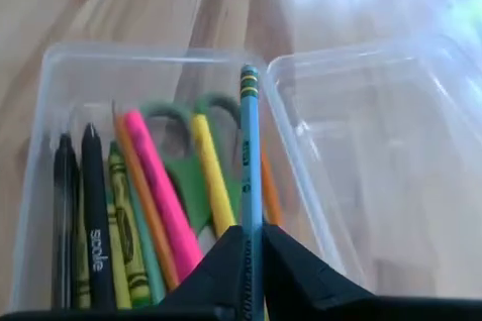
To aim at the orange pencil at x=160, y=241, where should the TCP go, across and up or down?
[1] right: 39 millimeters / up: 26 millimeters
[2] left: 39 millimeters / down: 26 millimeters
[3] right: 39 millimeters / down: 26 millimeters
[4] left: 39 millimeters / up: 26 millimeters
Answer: 2
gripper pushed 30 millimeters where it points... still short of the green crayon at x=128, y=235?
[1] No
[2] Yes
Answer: 2
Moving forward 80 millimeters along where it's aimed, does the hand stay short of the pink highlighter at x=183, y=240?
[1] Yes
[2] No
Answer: 2
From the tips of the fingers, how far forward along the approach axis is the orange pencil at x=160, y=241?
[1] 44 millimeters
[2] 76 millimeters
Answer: 1
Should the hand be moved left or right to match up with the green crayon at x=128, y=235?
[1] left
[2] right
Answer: 1
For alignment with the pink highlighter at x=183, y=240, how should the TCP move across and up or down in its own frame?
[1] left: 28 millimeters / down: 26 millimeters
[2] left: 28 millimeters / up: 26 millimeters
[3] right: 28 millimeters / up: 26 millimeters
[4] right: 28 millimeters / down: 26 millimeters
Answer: 1
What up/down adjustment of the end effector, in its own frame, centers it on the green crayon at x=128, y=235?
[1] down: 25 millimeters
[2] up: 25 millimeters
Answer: 1
